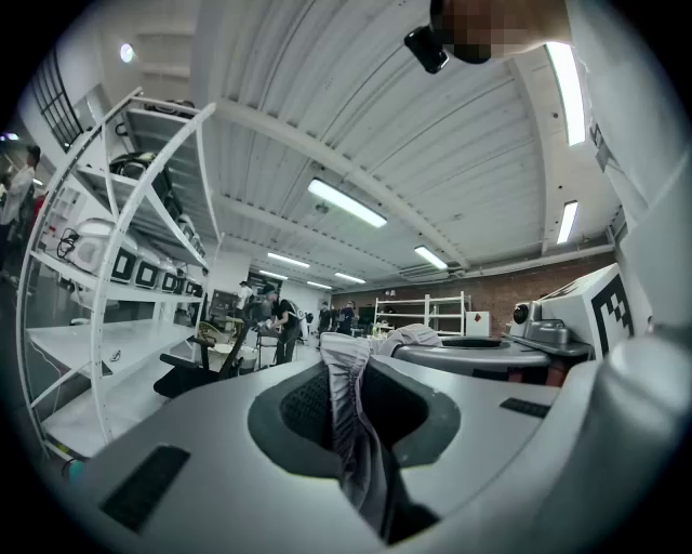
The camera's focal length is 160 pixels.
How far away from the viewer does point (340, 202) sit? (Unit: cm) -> 200.9
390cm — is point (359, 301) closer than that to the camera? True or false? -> False
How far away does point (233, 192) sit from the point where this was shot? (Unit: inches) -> 95.5
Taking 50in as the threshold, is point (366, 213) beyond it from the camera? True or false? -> True
